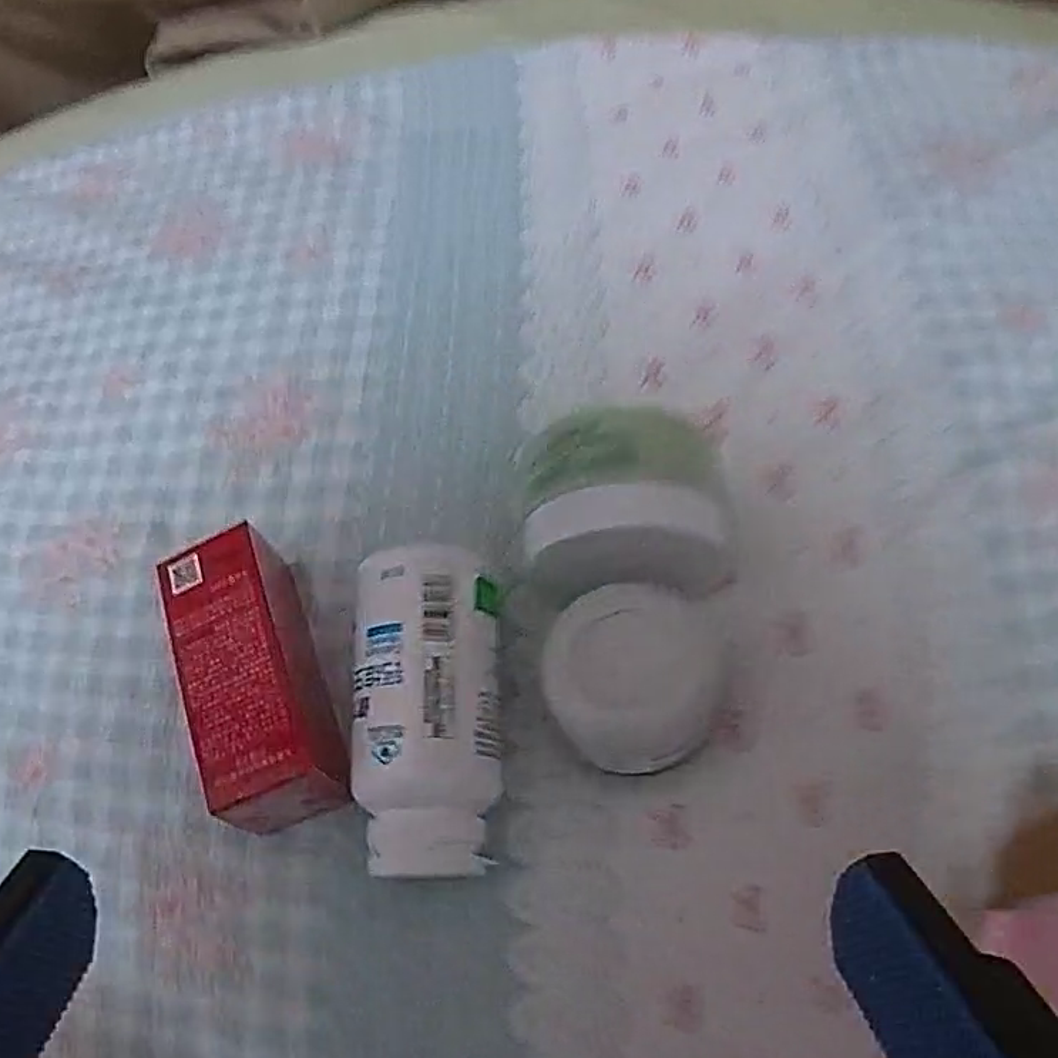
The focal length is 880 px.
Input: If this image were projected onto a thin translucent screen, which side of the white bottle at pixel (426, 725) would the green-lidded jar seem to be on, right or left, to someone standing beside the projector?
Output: Right
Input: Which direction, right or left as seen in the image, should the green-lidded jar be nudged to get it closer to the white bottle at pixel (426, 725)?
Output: Left
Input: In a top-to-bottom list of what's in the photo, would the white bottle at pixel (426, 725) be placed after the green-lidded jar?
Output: Yes
